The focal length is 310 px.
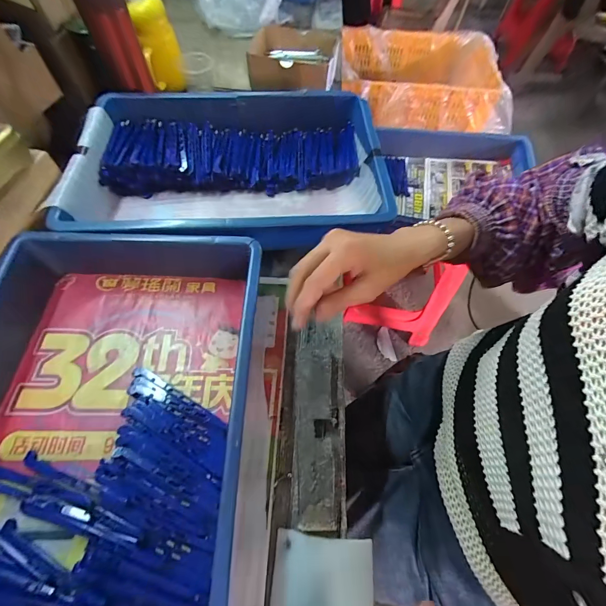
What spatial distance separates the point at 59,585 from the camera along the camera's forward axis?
0.874 feet

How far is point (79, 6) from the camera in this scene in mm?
430

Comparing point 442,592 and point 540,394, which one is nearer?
point 540,394

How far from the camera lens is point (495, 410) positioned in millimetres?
297

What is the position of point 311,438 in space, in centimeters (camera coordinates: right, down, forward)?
(0.9, 14.2, 33.1)

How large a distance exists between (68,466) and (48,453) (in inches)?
1.08

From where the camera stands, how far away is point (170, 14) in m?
0.738

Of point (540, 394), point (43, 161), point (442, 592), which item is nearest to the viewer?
point (540, 394)

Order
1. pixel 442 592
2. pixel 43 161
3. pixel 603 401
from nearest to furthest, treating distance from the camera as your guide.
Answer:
pixel 603 401 < pixel 442 592 < pixel 43 161

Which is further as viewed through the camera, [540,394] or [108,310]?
[108,310]

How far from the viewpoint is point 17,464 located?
0.316 metres

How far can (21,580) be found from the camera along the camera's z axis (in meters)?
0.267

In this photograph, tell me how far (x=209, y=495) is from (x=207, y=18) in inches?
35.73

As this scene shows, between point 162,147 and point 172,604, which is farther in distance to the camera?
point 162,147

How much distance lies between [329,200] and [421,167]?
40.6 centimetres

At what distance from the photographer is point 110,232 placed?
371 mm

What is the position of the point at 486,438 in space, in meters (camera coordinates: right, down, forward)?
(0.178, 0.131, 0.304)

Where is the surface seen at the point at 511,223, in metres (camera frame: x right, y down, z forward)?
(0.210, -0.080, 0.317)

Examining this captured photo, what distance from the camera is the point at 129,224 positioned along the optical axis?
0.378 meters

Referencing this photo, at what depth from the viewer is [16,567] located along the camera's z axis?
0.893 ft

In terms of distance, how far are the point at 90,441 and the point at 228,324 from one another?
18.8 cm

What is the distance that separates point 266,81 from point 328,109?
17.2cm

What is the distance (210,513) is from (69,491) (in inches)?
5.43
